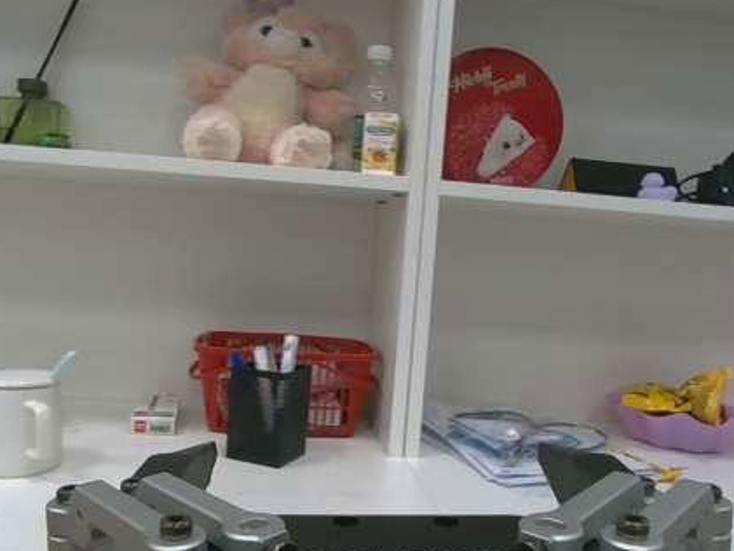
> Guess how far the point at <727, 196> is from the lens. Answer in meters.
about 0.963 meters
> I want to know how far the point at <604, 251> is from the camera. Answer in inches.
about 44.1 inches
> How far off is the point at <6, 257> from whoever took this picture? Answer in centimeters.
about 99.3 centimeters
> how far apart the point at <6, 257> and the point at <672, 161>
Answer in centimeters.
about 105.7 centimeters
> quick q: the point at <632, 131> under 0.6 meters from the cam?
no
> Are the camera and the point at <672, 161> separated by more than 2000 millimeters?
no
